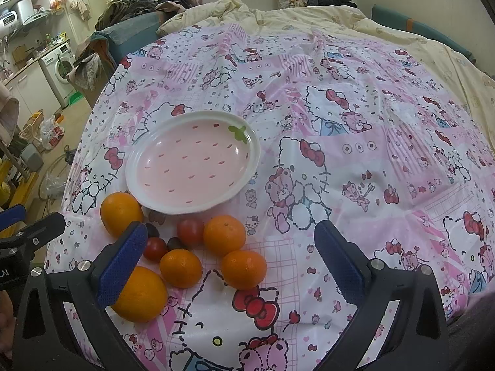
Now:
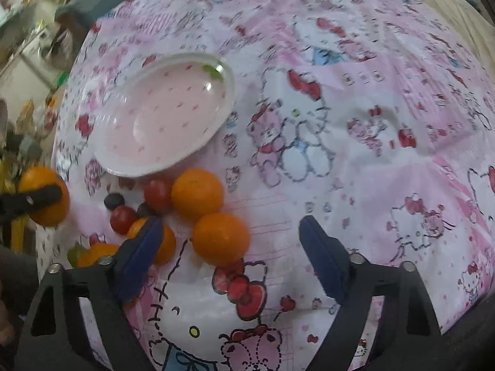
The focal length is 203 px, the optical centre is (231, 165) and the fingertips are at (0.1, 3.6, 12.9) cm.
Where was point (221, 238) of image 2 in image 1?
[248, 266]
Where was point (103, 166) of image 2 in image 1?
[138, 200]
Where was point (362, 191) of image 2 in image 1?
[351, 238]
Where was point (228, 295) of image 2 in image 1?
[246, 312]
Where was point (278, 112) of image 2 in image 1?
[291, 175]
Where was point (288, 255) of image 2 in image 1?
[294, 283]
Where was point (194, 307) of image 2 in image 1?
[218, 322]
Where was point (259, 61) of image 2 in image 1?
[276, 129]
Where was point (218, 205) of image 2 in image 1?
[241, 244]
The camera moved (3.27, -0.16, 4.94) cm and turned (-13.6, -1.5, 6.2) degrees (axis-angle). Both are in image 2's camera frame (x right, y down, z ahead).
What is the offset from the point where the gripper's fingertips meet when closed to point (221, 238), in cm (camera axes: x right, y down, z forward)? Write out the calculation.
Same point in image 1: (248, 266)
Lens distortion: too large to triangulate
Depth ≈ 13.0 cm
Right of the camera ≈ -0.6 cm
Down from the camera ≈ 4.9 cm
From the fingertips = (right, down, depth) - fingertips = (-0.6, 4.9, 13.0) - (0.1, 3.6, 12.9) = (-0.7, 1.3, 0.1) cm
Is that point where the fingertips would close? maybe
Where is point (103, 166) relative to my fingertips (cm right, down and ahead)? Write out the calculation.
Same point in image 1: (138, 200)
Lens distortion: too large to triangulate
Depth ≈ 18.5 cm
Right of the camera ≈ -13.6 cm
Down from the camera ≈ 0.1 cm
From the fingertips = (right, down, depth) - fingertips = (-13.6, 0.1, 18.5) - (0.1, 3.6, 12.9) = (-13.7, -3.5, 5.6) cm
Is that point where the fingertips would close? no
